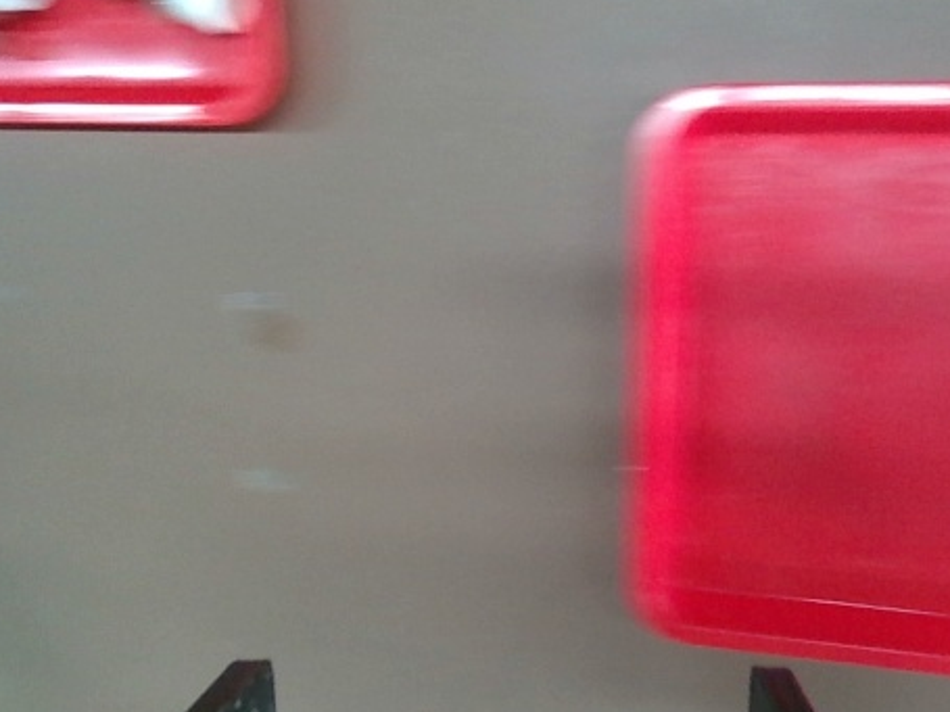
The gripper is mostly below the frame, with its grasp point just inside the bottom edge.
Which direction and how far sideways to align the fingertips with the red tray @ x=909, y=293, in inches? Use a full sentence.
I need to move sideways to line up with the red tray @ x=909, y=293, and the move is 8 in right.
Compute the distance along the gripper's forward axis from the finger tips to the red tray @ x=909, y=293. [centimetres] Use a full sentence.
Depth-wise, along the approach, the red tray @ x=909, y=293 lies in front of the fingers by 30 cm.
